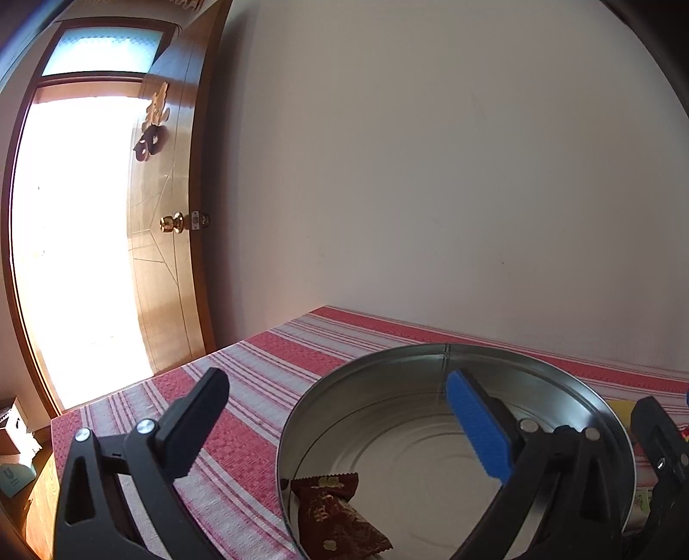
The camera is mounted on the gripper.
Operator: How much farther off is the spot at pixel <498, 326> than the spot at pixel <367, 519>?
a. 285 mm
b. 508 mm
c. 160 mm
d. 907 mm
Robot: a. 285 mm
Operator: Which one is closer to the lens, the spot at pixel <531, 124> or the spot at pixel <414, 73>, in this image?
a. the spot at pixel <414, 73>
b. the spot at pixel <531, 124>
Robot: b. the spot at pixel <531, 124>
Operator: Estimate depth: the spot at pixel <251, 184>.
a. 1272 mm
b. 686 mm
Robot: b. 686 mm
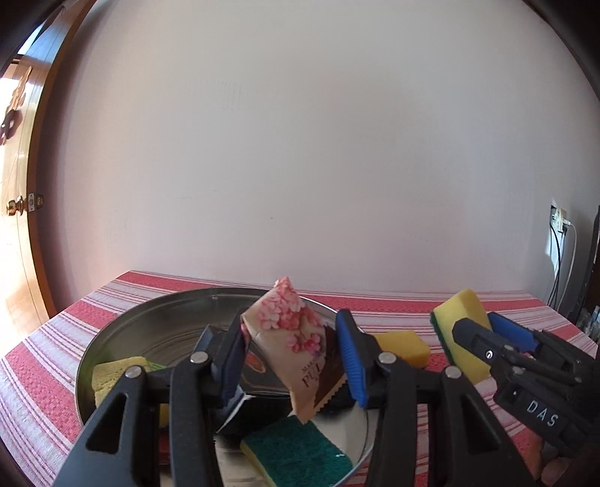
Operator: How much farther off is the spot at pixel <369, 281> than the spot at pixel <281, 431>?
a. 185 mm
b. 324 mm
Robot: b. 324 mm
Operator: Which one is closer to the lens, the spot at pixel <98, 225> or the spot at pixel <273, 105>, in this image?
a. the spot at pixel <273, 105>
b. the spot at pixel <98, 225>
Robot: a. the spot at pixel <273, 105>
Operator: Estimate depth: the spot at pixel <361, 314>.
a. 317 mm
b. 145 mm
c. 66 mm
d. 696 mm
Robot: a. 317 mm
